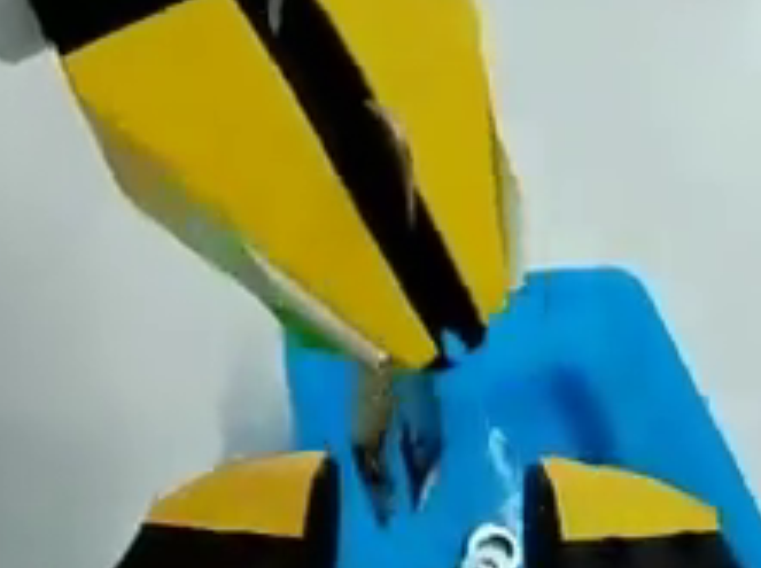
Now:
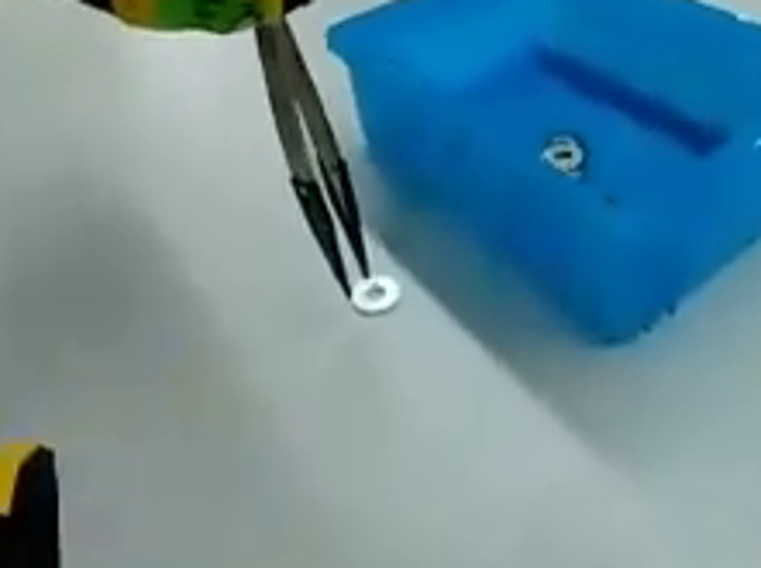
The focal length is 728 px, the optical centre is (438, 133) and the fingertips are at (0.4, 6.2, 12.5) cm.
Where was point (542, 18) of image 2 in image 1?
[583, 349]
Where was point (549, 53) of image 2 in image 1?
[574, 384]
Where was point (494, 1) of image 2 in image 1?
[544, 310]
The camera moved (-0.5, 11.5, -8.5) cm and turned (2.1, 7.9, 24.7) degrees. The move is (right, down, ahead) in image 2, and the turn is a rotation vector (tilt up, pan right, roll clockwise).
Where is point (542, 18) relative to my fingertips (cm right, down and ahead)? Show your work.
In image 1: (583, 349)
Lens distortion: small
Without the rotation = (583, 349) rotated by (-2.1, -7.9, -24.7) degrees = (566, 313)
Shift in y = 313 - 18 = 295 px
Pixels from centre = 313 - 133 = 180 px
Depth = (focal length * move down - pixels from centre * move ahead) / shift = (728 * 11.5 - 180 * (-8.5)) / 295 = (8372 - (-1530)) / 295 = 9902 / 295 = 33.6 cm
Right of the camera = (x - centre x) * depth / focal length = (542 - 438) * 33.6 / 728 = 4.8 cm
Down from the camera = (y - centre y) * depth / focal length = (18 - 133) * 33.6 / 728 = -5.3 cm
Offset = (right, down, depth) - fingertips = (4.8, -5.3, 33.6) - (0.4, 6.2, 12.5) = (4.4, -11.5, 21.1) cm
Between the fingers? no
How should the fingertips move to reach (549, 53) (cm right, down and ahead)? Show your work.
In image 1: (574, 384)
Lens distortion: large, but it mostly cancels out here
Without the rotation = (574, 384) rotated by (-2.1, -7.9, -24.7) degrees = (572, 349)
Shift in y = 349 - 53 = 296 px
Pixels from centre = 349 - 133 = 216 px
Depth = (focal length * move down - pixels from centre * move ahead) / shift = (728 * 11.5 - 216 * (-8.5)) / 296 = (8372 - (-1836)) / 296 = 10208 / 296 = 34.5 cm
Right of the camera = (x - centre x) * depth / focal length = (549 - 438) * 34.5 / 728 = 5.3 cm
Down from the camera = (y - centre y) * depth / focal length = (53 - 133) * 34.5 / 728 = -3.8 cm
Offset = (right, down, depth) - fingertips = (5.3, -3.8, 34.5) - (0.4, 6.2, 12.5) = (4.9, -10.0, 22.0) cm
Between the fingers? no
